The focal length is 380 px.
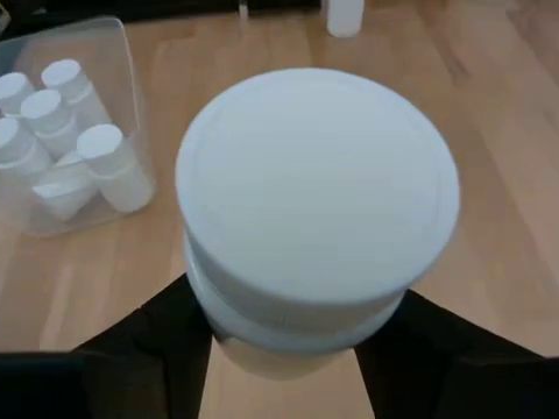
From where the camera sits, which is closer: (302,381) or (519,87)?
(302,381)

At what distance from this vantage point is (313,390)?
24.0cm

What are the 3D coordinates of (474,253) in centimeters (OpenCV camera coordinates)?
(14.4, 3.3, 29.2)

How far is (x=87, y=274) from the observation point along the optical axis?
294 millimetres

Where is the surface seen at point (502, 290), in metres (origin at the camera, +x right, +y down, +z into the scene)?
(0.155, 0.057, 0.275)

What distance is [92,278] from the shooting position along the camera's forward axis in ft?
0.955

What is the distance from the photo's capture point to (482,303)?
27.0 cm

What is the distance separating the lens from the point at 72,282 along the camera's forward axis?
0.290 m

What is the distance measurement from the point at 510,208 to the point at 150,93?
369 mm

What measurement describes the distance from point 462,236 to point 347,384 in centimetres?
14.5

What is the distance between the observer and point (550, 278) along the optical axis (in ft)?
0.914

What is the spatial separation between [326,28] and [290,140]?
1.555 ft

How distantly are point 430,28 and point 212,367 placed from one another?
490 millimetres

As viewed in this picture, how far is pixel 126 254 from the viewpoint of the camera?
0.303m

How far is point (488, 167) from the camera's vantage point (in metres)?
0.338

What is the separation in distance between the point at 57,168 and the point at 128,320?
0.794 feet

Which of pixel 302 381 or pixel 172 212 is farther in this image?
pixel 172 212

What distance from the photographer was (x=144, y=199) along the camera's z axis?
320mm

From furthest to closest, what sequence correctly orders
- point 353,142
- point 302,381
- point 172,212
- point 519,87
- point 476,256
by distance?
point 519,87, point 172,212, point 476,256, point 302,381, point 353,142

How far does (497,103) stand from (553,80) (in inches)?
2.63

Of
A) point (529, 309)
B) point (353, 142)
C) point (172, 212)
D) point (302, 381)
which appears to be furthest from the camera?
point (172, 212)

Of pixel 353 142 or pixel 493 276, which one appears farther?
pixel 493 276

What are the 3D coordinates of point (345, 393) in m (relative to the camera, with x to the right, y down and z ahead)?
(0.041, 0.116, 0.239)
